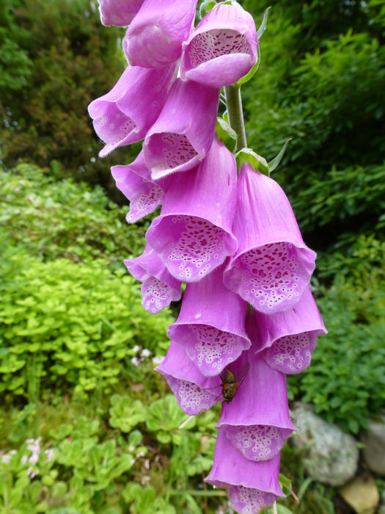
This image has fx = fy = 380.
Does a 20 mm opening suffice to grasp the insect on flower seen at <231, 382> across its width?
Yes.
how big is the bell-shaped bloom seen at <268, 247> lengthwise
A rough figure will do.
About 48 mm.
How much distance lies between the insect on flower seen at <231, 382> and the green stem seen at <236, 114>, point to point? A rough figure will do.
About 96 mm.
To pick up the green stem seen at <236, 114>, how wide is it across? A rough figure will do.
About 5 mm.
If I'm looking through this camera, how far away is the bell-shaped bloom seen at <268, 247>? A rough figure will do.
About 123 mm.
What's the depth to the insect on flower seen at <231, 382>? A rough figure will do.
About 138 mm.
